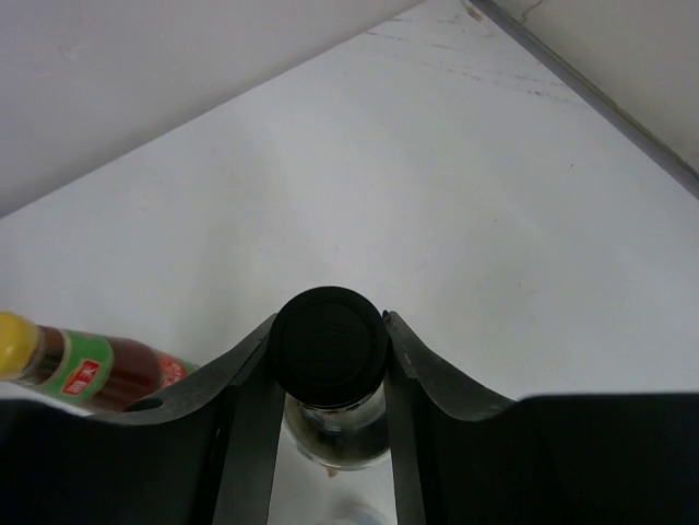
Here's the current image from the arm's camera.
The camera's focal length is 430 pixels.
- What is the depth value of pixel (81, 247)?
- 45.9 cm.
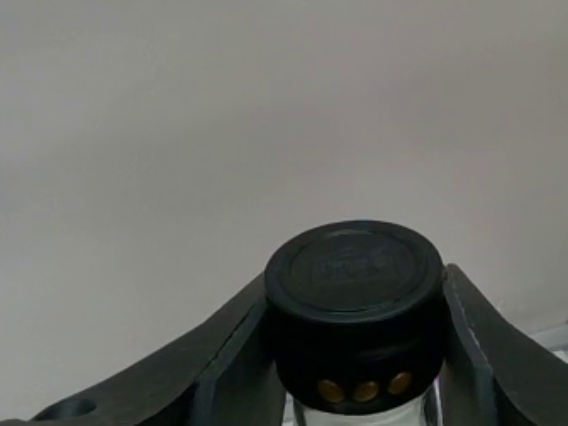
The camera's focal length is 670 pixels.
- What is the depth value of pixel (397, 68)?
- 46.1 cm.
